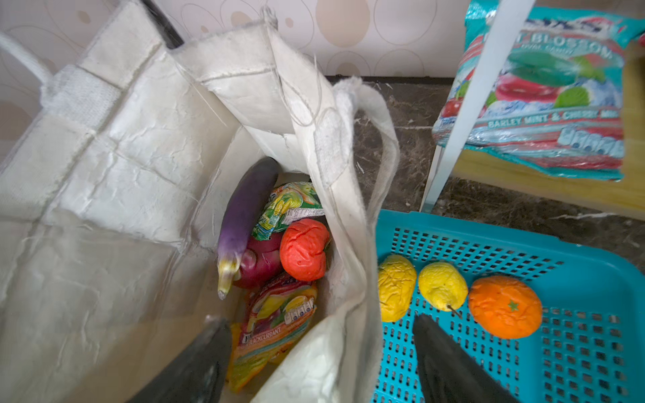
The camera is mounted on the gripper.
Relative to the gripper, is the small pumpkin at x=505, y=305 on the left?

No

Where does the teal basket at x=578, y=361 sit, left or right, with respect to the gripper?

Right

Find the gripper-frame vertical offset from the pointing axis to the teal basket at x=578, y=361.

Down by 151 mm

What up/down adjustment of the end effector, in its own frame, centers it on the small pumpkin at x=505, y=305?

Down by 125 mm

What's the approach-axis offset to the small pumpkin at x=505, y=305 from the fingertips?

110 mm

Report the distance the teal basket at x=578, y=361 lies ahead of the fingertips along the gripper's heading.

69 mm

